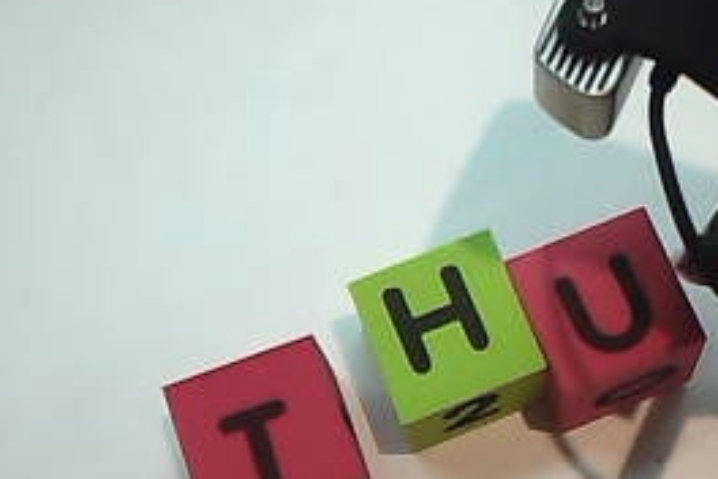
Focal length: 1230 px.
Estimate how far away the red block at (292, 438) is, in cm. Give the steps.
Real size ≈ 5.2 cm
Opposite edges: (188, 475), (350, 419)
Apparent size = √((350 − 188)² + (475 − 419)²) = 171 px
Distance from the camera = focal length × real size / apparent size = 1230 × 5.2 / 171 = 37.4 cm
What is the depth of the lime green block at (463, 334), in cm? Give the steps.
Real size ≈ 4.9 cm
Opposite edges: (382, 367), (523, 310)
Apparent size = √((523 − 382)² + (367 − 310)²) = 152 px
Distance from the camera = focal length × real size / apparent size = 1230 × 4.9 / 152 = 39.7 cm
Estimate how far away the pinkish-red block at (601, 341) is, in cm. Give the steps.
Real size ≈ 5.8 cm
Opposite edges: (562, 241), (626, 403)
Apparent size = √((626 − 562)² + (403 − 241)²) = 174 px
Distance from the camera = focal length × real size / apparent size = 1230 × 5.8 / 174 = 41.0 cm
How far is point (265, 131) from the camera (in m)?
0.473
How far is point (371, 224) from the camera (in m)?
0.462
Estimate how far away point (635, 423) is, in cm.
44.0
